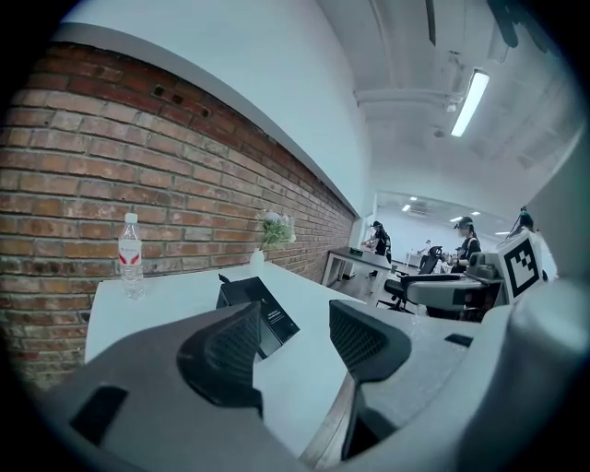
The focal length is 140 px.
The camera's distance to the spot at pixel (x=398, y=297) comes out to 63 inches.
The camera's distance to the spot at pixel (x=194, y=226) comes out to 18 inches.
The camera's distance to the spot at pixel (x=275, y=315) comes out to 12 inches.
